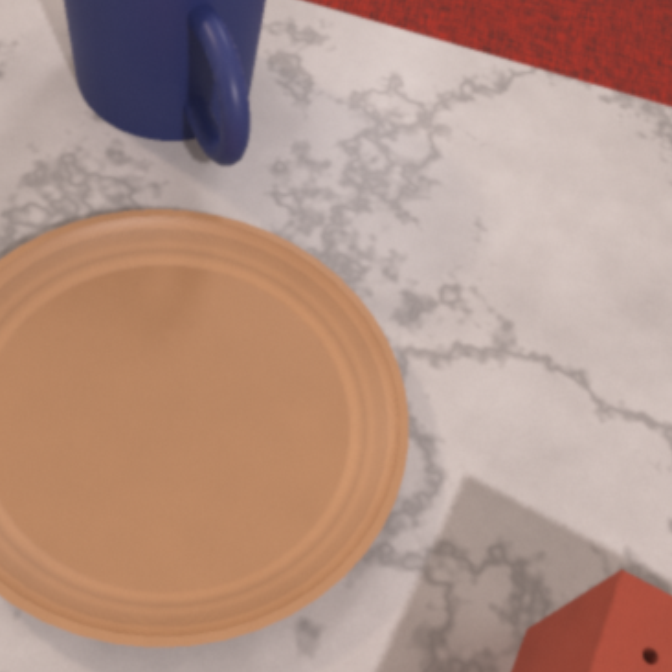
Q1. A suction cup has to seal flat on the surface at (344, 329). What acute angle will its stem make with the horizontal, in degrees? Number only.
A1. 62

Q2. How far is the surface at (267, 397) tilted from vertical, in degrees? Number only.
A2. 90

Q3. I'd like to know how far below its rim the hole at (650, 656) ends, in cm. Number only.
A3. 0.5

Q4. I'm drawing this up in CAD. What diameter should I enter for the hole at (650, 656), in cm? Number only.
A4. 0.4

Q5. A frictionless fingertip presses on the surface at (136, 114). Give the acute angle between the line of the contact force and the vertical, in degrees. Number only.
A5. 87

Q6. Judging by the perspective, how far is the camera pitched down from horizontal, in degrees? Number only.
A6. 56

